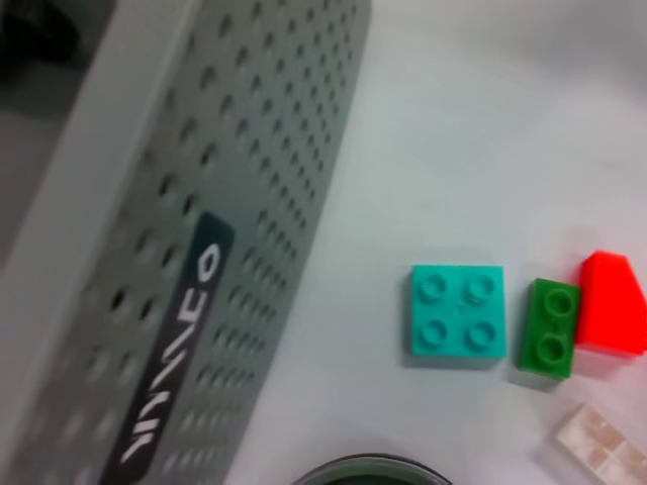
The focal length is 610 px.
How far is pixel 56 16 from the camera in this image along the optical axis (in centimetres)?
24.5

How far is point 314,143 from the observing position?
0.187 meters

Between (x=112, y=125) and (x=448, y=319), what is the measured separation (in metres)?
0.159

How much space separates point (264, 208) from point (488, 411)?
11.4 centimetres

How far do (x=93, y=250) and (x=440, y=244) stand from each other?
0.563 ft

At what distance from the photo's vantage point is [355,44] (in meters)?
0.212

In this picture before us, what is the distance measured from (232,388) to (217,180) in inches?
2.95

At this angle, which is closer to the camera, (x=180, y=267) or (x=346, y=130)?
(x=180, y=267)

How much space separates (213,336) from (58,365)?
59mm

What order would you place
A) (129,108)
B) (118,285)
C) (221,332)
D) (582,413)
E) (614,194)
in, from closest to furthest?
(129,108) < (118,285) < (221,332) < (582,413) < (614,194)

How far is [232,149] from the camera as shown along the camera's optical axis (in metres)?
0.126

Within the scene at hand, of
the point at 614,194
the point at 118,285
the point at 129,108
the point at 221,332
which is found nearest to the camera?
the point at 129,108

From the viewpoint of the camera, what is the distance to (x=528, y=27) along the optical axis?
24.6 centimetres

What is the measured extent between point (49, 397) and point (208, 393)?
0.069 m

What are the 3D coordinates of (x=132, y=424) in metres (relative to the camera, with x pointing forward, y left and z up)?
(0.119, 0.035, -0.034)

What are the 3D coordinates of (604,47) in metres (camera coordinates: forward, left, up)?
(0.239, -0.110, 0.077)

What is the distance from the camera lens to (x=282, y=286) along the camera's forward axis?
19.3 cm

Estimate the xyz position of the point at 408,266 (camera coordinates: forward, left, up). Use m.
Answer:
(0.229, -0.034, -0.007)

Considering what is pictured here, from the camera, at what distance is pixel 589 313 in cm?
20.2

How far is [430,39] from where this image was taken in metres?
0.250

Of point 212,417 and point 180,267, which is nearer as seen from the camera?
point 180,267

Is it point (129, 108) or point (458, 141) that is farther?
point (458, 141)

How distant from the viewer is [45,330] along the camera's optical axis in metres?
0.072
